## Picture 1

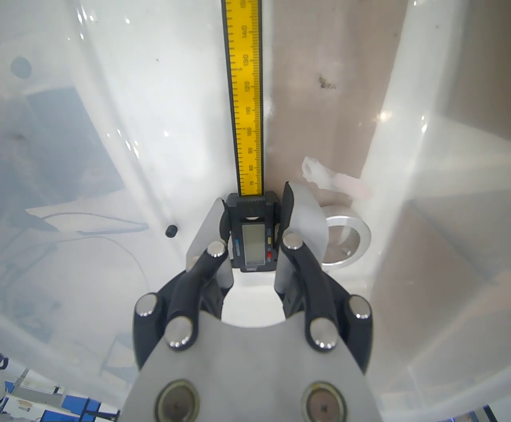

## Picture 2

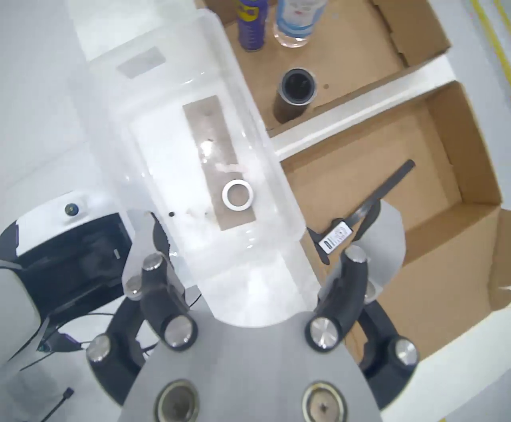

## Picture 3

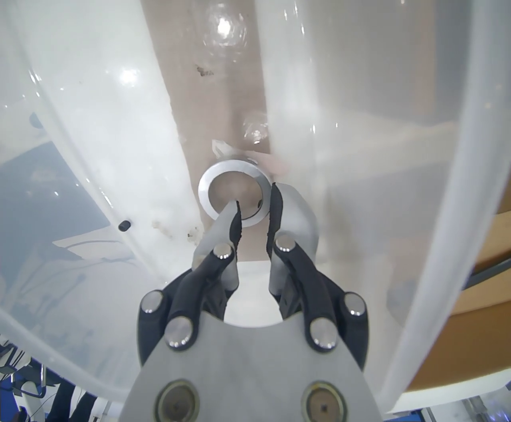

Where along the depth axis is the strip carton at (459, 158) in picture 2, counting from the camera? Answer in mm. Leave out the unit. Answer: 310
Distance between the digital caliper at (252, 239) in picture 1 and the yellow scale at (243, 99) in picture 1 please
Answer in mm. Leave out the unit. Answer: 78
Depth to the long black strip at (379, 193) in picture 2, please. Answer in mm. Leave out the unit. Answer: 320
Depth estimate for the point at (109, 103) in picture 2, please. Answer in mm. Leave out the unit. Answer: 282
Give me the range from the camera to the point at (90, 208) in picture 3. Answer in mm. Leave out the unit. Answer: 157
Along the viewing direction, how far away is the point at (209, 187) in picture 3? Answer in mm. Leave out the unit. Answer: 133
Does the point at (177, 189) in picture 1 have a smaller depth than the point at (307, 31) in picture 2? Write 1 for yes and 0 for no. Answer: 1
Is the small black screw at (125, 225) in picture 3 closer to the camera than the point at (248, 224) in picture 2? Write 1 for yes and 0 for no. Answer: 1
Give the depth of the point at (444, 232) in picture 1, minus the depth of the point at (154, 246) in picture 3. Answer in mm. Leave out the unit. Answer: -76
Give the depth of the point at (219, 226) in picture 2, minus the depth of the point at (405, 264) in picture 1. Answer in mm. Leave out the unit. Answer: 186
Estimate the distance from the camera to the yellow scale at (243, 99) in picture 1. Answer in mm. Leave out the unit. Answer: 85
